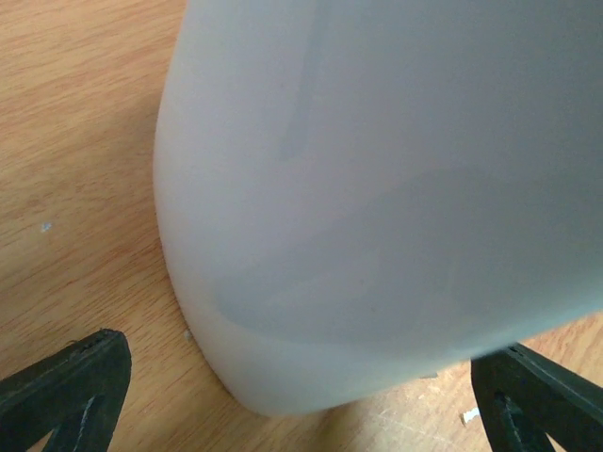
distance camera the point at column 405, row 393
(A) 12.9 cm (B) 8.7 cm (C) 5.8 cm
A
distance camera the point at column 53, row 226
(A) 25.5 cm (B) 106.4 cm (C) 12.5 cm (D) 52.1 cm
C
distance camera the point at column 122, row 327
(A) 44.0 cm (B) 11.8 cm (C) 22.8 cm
B
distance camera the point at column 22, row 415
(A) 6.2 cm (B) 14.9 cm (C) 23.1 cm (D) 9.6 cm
A
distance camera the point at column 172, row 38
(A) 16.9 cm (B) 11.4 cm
A
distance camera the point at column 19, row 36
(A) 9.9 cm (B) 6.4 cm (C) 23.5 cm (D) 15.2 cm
D
